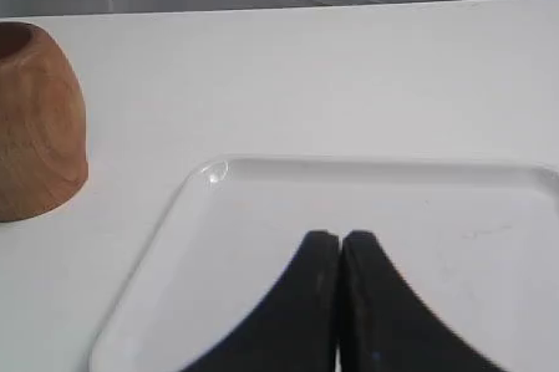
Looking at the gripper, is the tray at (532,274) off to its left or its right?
right
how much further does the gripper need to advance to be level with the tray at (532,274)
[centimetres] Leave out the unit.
20.2
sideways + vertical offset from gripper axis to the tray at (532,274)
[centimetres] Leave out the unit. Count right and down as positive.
[11.6, 12.5]
